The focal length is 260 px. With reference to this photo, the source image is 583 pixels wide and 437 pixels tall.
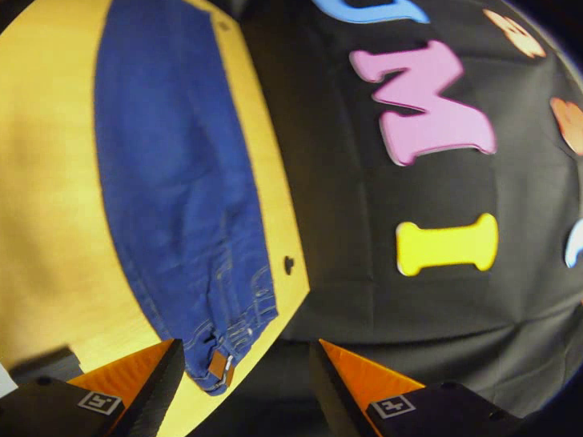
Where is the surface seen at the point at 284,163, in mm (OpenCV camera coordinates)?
(-17, -188, 762)

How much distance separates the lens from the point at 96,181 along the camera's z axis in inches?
8.37

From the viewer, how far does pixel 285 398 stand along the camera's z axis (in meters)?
0.651

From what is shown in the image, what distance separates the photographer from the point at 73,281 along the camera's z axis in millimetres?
170

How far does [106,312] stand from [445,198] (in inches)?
29.23

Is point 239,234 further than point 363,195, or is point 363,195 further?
point 363,195

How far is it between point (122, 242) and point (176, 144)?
0.191m

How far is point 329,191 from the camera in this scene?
73.0 cm

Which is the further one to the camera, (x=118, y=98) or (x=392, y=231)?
(x=392, y=231)

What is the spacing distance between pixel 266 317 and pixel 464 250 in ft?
1.887

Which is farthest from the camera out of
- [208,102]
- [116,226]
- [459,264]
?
[459,264]

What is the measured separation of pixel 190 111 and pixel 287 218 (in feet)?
1.395

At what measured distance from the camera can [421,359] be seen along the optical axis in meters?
0.692

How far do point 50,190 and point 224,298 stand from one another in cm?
30.7

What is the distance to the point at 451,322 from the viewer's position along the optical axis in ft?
2.255

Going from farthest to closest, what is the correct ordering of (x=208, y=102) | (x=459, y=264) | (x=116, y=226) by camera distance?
(x=459, y=264), (x=208, y=102), (x=116, y=226)

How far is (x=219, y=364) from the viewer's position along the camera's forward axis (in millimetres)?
316

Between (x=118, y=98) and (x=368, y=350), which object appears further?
(x=368, y=350)

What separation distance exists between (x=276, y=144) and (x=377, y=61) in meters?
0.417

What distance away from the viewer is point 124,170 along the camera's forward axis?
0.249m

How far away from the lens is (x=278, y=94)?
2.321 feet

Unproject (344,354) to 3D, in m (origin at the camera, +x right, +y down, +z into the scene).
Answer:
(0.031, 0.078, 0.114)

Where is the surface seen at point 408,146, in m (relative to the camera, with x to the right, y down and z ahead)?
(0.311, -0.212, 0.599)
